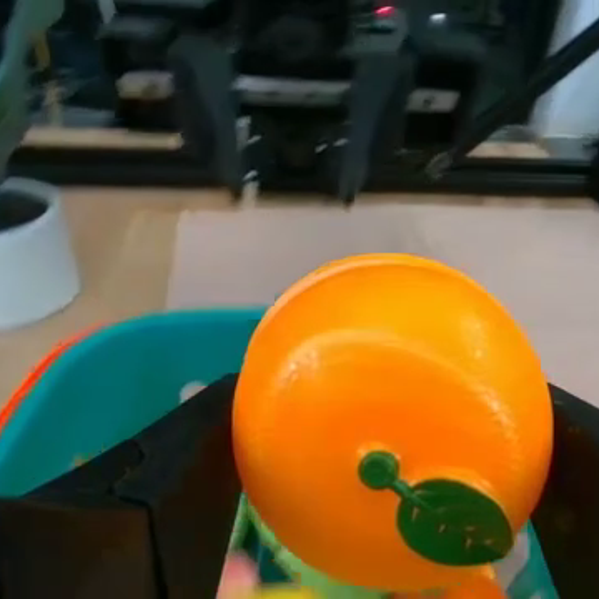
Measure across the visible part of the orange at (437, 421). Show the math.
Actual size ≈ 4.9 cm
Opposite edges: (233, 421), (553, 421)
Size in pixels = 553 − 233 = 320 px
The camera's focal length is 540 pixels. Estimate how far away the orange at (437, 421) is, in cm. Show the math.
Depth = focal length × actual size ÷ size in pixels = 540 × 4.9 ÷ 320 = 8.3 cm
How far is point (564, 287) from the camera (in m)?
0.480
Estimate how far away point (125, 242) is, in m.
0.495
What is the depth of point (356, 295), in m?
0.084
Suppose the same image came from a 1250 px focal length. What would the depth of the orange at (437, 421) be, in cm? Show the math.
Depth = focal length × actual size ÷ size in pixels = 1250 × 4.9 ÷ 320 = 19.1 cm
